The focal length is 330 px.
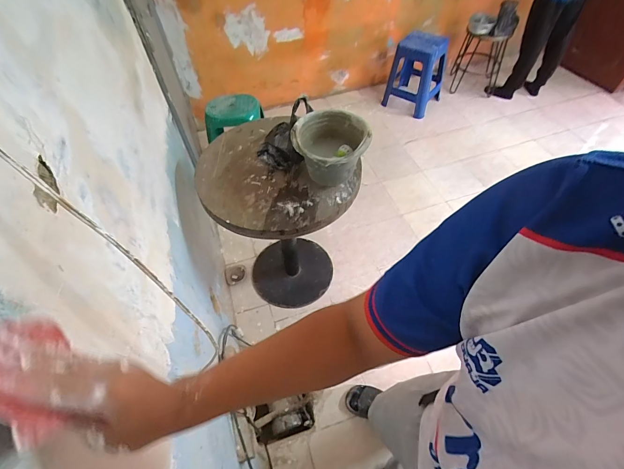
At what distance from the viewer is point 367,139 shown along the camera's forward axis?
987mm

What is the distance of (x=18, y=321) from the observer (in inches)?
12.15

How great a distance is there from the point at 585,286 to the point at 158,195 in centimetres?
95.1

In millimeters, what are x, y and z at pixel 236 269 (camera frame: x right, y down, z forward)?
(-414, 195, 1809)

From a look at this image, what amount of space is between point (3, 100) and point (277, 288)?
1.438 metres

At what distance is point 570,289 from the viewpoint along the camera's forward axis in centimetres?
20.0

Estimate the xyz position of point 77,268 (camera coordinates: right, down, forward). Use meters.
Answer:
(-0.309, 0.045, 0.431)

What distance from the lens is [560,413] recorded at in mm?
197

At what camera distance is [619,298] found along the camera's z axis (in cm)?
17.5

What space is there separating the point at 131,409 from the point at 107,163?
1.618 feet

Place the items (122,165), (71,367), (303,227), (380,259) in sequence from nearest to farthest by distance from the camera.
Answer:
(71,367), (122,165), (303,227), (380,259)

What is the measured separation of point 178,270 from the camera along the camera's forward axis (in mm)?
926

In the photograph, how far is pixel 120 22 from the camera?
42.85 inches

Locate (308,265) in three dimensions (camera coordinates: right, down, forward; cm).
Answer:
(-2.2, 17.1, 180.4)

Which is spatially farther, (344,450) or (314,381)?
(344,450)

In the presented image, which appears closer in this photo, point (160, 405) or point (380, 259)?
point (160, 405)

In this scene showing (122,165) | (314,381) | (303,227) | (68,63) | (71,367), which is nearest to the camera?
(71,367)

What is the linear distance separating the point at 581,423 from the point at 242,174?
110.5cm

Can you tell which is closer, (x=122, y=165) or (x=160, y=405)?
(x=160, y=405)

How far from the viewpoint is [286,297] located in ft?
5.662

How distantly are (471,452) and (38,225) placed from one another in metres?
0.523

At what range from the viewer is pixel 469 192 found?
6.715 feet

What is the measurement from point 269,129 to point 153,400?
1.187 meters
